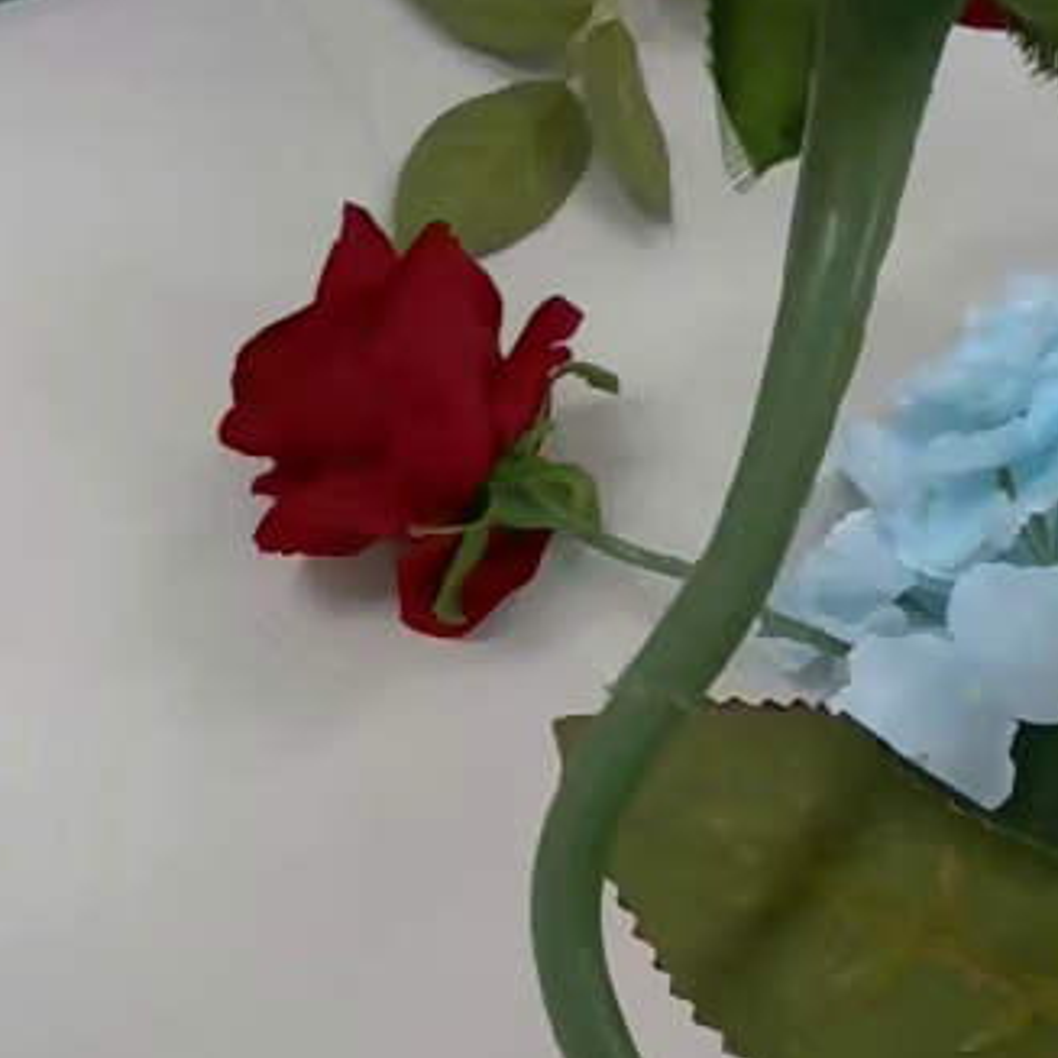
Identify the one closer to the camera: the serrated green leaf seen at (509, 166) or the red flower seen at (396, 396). Should be the red flower.
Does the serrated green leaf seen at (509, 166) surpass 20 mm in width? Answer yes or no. Yes.
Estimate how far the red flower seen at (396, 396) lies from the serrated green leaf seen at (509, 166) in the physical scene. Estimated: 12.8 cm.
